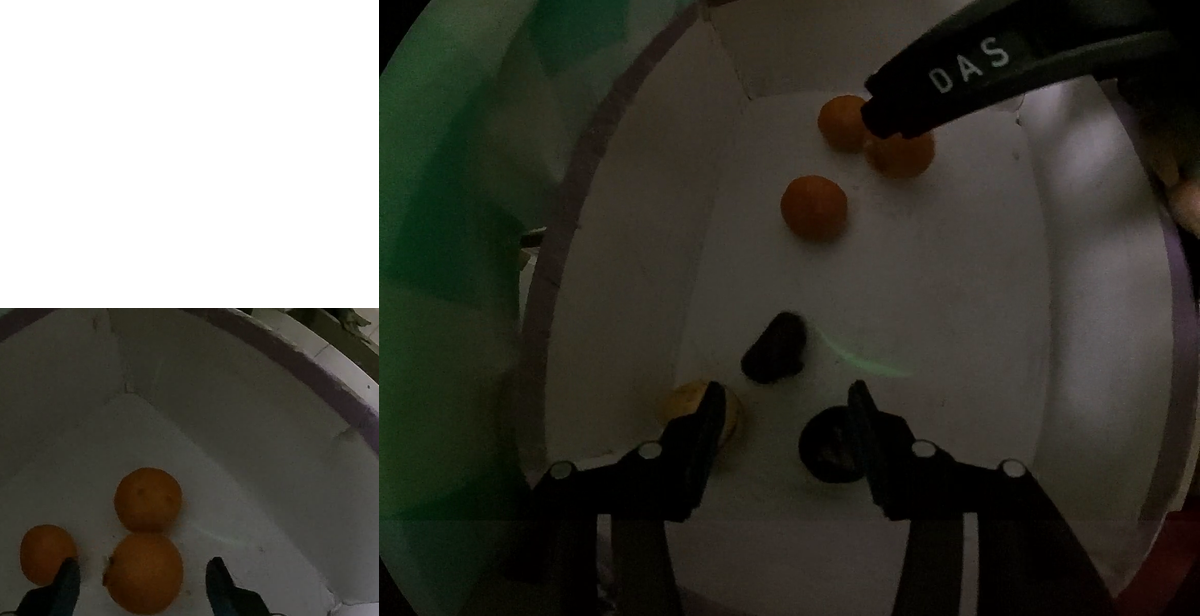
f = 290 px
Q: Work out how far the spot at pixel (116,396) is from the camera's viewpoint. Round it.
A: 24 centimeters.
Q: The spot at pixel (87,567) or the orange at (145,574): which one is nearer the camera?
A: The orange at (145,574).
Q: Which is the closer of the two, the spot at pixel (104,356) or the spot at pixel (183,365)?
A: The spot at pixel (183,365).
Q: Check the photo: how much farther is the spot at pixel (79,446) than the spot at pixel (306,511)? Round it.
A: 5 centimeters.
